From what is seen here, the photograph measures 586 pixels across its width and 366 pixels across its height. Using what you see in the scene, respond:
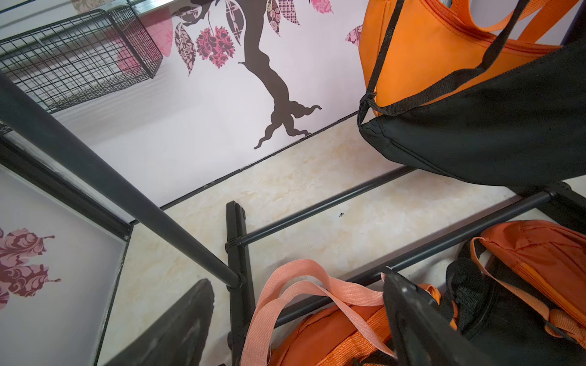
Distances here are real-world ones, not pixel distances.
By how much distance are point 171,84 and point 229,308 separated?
0.483 meters

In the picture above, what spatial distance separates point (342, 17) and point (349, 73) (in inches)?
5.73

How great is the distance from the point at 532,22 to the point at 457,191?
267 millimetres

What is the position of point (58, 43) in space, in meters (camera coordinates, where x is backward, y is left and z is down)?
(-0.375, 0.435, -0.227)

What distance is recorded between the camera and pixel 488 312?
26.2cm

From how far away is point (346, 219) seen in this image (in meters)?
0.441

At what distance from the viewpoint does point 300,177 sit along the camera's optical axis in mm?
558

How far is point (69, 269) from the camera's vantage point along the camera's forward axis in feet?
1.496

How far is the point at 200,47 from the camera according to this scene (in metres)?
0.475

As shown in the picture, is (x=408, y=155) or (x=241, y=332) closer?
(x=408, y=155)

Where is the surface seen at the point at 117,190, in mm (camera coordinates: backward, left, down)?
(-193, 168, 13)

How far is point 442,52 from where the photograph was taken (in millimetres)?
262

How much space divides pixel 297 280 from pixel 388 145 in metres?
0.264

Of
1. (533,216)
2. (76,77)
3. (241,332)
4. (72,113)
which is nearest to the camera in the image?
(241,332)

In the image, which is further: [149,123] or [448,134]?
[149,123]

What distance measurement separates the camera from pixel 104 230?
22.59 inches

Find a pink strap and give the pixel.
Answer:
(304, 278)

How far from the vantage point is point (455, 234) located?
1.111ft
